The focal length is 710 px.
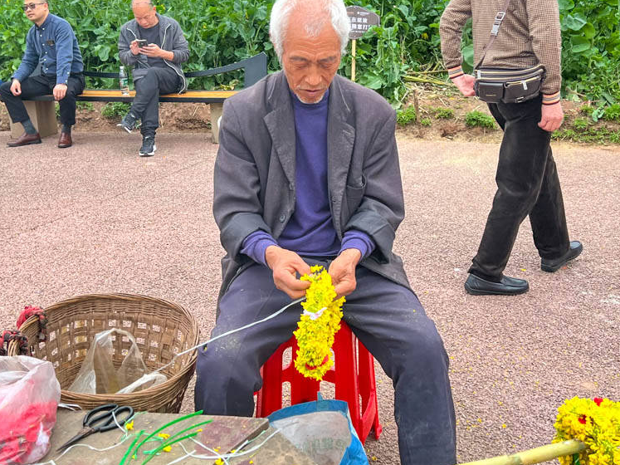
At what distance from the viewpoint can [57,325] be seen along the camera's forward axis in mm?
2682

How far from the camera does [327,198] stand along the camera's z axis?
8.13 ft

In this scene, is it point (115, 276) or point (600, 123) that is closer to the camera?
point (115, 276)

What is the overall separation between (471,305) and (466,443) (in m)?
1.22

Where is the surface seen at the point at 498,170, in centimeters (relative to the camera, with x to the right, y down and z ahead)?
(99, -33, 368)

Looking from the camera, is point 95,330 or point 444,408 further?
point 95,330

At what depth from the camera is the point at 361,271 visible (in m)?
2.41

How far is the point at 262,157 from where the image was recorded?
2450 mm

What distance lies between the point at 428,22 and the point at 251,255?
23.3ft

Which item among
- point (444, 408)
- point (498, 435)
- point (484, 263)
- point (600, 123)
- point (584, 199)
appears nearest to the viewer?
point (444, 408)

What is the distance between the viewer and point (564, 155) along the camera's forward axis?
263 inches

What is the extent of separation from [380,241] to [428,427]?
1.97ft

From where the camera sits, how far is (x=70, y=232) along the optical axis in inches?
202

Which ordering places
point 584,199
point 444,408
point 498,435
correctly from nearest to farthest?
point 444,408
point 498,435
point 584,199

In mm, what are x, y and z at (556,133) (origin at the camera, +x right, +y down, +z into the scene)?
(2528, -1017, 7147)

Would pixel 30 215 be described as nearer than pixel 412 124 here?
Yes

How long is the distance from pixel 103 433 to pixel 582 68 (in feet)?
23.3

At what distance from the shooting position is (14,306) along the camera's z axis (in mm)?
3935

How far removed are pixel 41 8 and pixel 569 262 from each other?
623 centimetres

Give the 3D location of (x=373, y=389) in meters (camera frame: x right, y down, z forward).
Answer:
(0.24, 0.58, 2.65)

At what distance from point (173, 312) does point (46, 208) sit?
3439 millimetres

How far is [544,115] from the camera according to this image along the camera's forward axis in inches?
135

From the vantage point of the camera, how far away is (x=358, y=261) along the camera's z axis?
229 centimetres
